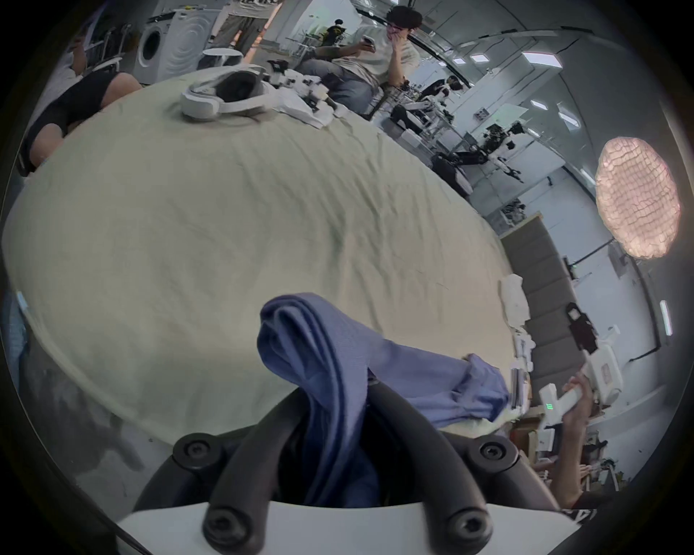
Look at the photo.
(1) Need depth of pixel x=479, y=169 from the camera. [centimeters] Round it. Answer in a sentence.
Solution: Relative to the camera, pixel x=479, y=169 sits at a depth of 301 cm.
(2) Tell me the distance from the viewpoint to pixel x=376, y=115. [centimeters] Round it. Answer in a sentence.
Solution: The camera's distance to pixel x=376, y=115 comes out to 282 cm.
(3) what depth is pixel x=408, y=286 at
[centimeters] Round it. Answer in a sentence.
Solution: The camera sees pixel x=408, y=286 at a depth of 40 cm.
